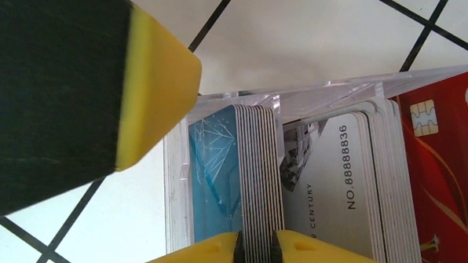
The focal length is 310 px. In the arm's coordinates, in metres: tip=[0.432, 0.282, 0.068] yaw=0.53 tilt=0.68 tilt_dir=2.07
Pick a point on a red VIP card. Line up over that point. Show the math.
Red VIP card: pixel (452, 116)
Going straight down, the gripper lands at: (257, 248)
Gap right in the picture ~ 0.056 m
Gap up in the picture ~ 0.037 m
Picture right, in the arm's axes = (cos(yaw), sin(yaw)) = (cos(0.53), sin(0.53)) = (0.863, 0.506)
Picture up, in the arm's axes = (-sin(yaw), cos(yaw)) = (-0.506, 0.863)
Move = gap right * picture right + gap up * picture up = 0.056 * (0.863, 0.506) + 0.037 * (-0.506, 0.863) = (0.030, 0.060) m
Goal = tip + move = (0.432, 0.282) + (0.030, 0.060) = (0.462, 0.342) m
Distance to move = sqrt(0.030**2 + 0.060**2) = 0.067 m
Lined up to begin with (within 0.02 m)? 0.067 >= 0.02, so no
